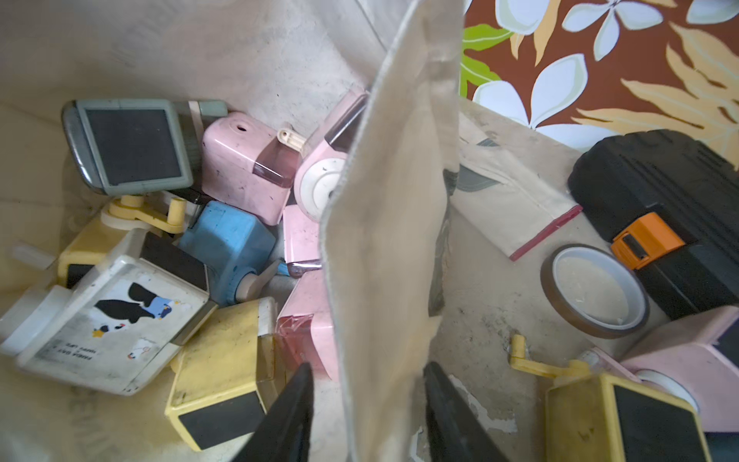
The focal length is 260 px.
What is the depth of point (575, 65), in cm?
36.1
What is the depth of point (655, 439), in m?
0.135
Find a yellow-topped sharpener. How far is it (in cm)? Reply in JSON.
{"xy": [229, 364], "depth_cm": 16.1}
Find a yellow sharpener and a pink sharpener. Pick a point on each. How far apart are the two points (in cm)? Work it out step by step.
Yellow sharpener: at (612, 419), depth ~ 14.2 cm
Pink sharpener: at (250, 166), depth ~ 19.8 cm
Difference across the image ~ 26.5 cm
Depth difference = 19.8 - 14.2 = 5.6 cm
Total distance = sqrt(difference across the image**2 + depth difference**2) = sqrt(26.5**2 + 5.6**2) = 27.1 cm
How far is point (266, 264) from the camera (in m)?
0.253
